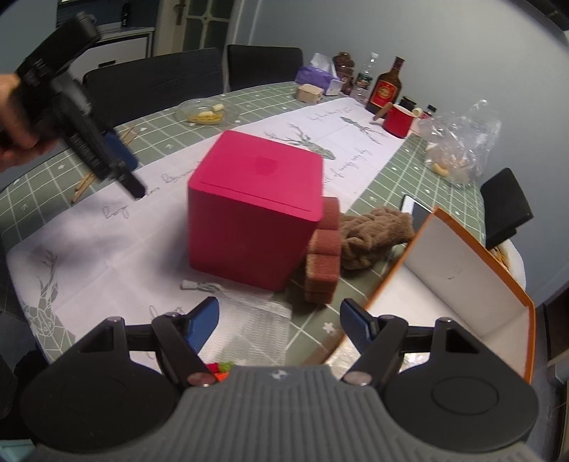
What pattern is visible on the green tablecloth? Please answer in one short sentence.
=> The green tablecloth has a checked pattern.
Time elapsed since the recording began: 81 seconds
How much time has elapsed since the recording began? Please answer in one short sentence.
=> The time elapsed since the recording began is 81 seconds.
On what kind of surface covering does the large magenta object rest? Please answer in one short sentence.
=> The large magenta object rests on a white runner laid over the table.
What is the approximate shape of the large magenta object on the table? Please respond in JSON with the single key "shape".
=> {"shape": "cube"}
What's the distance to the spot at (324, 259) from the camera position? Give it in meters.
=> 0.259 metres
